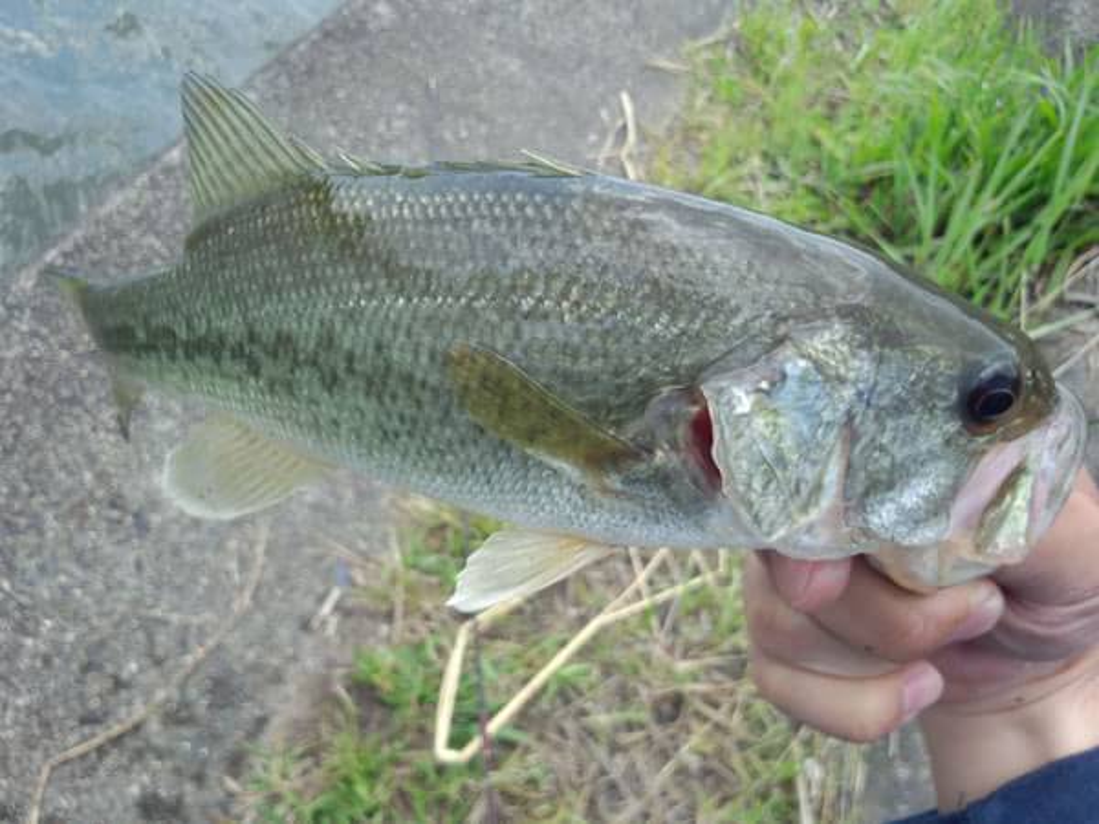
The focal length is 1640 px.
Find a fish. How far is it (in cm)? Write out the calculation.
Position in the image: (577, 367)
Endpoints: (57, 279), (1076, 462)
Size in pixels = √((1076 - 57)² + (462 - 279)²) = 1035 px
Real size ≈ 28.0 cm
Depth = focal length · real size / size in pixels = 1640 · 28.0 / 1035 = 44.4 cm
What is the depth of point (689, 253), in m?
0.43
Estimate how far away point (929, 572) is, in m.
0.46
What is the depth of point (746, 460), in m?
0.43
